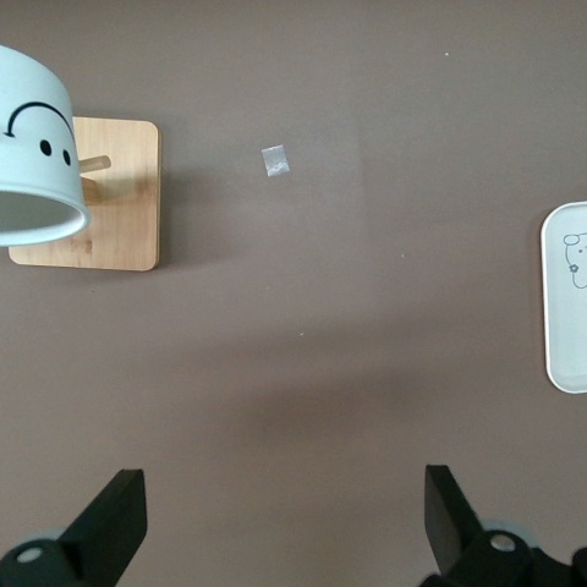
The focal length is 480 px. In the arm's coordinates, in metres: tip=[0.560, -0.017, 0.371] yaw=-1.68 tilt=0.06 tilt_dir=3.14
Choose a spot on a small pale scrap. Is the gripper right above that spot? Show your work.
Small pale scrap: at (274, 158)
Where the gripper would land: (307, 306)
Error right in the image ≈ -0.032 m
Error up in the image ≈ 0.163 m
Image right, in the arm's axes = (cos(yaw), sin(yaw)) = (cos(-1.68), sin(-1.68)) = (-0.109, -0.994)
Image up, in the arm's axes = (-sin(yaw), cos(yaw)) = (0.994, -0.109)
Move = error right × image right + error up × image up = -0.032 × (-0.109, -0.994) + 0.163 × (0.994, -0.109) = (0.166, 0.014) m
Target = tip + move = (0.560, -0.017) + (0.166, 0.014) = (0.726, -0.003) m
Distance to move = √(0.166² + 0.014²) = 0.167 m
Lined up (within 0.02 m)? 0.167 ≥ 0.02, so no
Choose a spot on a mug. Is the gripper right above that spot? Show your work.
Mug: at (0, 158)
Where the gripper would land: (307, 306)
Error right in the image ≈ -0.145 m
Error up in the image ≈ 0.125 m
Image right, in the arm's axes = (cos(yaw), sin(yaw)) = (cos(-1.68), sin(-1.68)) = (-0.109, -0.994)
Image up, in the arm's axes = (-sin(yaw), cos(yaw)) = (0.994, -0.109)
Move = error right × image right + error up × image up = -0.145 × (-0.109, -0.994) + 0.125 × (0.994, -0.109) = (0.140, 0.131) m
Target = tip + move = (0.560, -0.017) + (0.140, 0.131) = (0.700, 0.114) m
Distance to move = √(0.140² + 0.131²) = 0.192 m
Lined up (within 0.02 m)? 0.192 ≥ 0.02, so no
